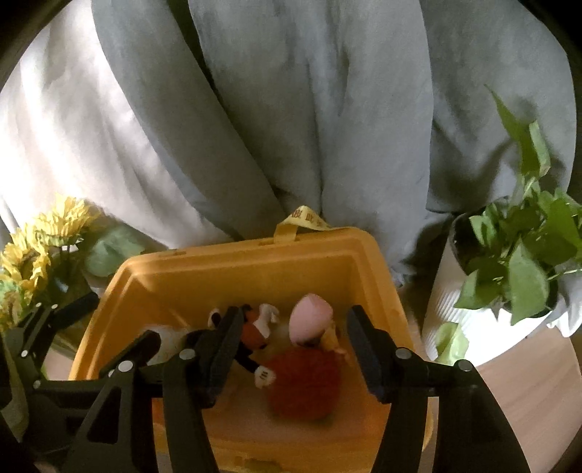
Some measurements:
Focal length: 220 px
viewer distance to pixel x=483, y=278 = 11 centimeters
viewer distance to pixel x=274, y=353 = 22 centimeters
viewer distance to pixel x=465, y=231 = 16 centimeters
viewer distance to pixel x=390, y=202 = 20 centimeters
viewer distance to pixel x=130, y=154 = 22 centimeters
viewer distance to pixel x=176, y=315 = 28 centimeters
